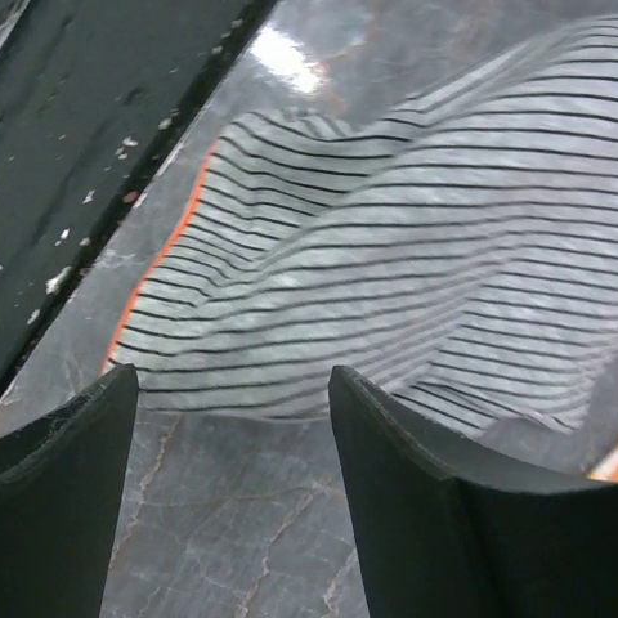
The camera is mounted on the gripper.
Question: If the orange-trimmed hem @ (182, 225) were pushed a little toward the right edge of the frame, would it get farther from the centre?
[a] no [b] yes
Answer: [a] no

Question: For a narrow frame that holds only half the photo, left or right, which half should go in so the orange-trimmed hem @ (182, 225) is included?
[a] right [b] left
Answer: [b] left

